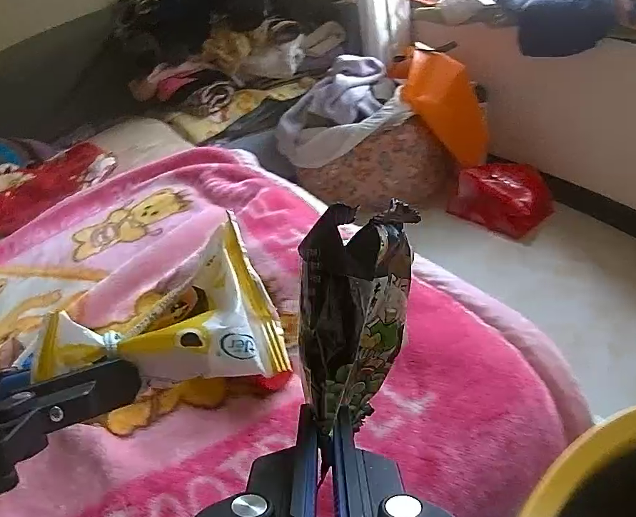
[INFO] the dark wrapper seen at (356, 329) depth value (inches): 4.1
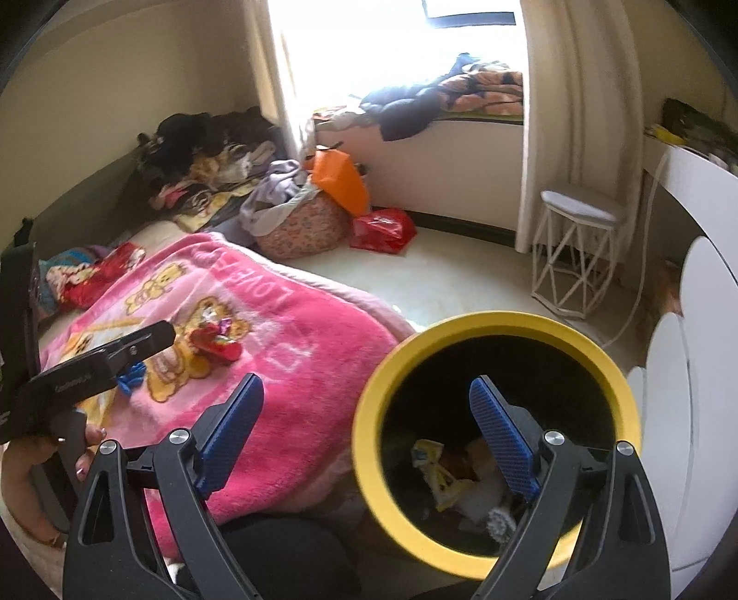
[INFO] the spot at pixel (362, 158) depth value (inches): 62.6
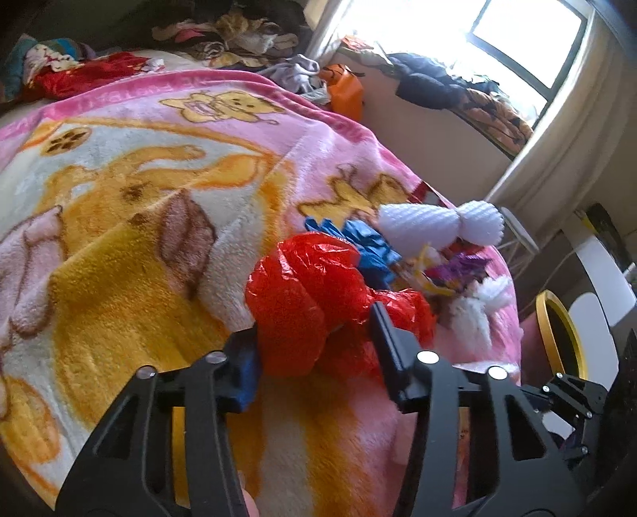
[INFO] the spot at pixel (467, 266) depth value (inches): 6.6
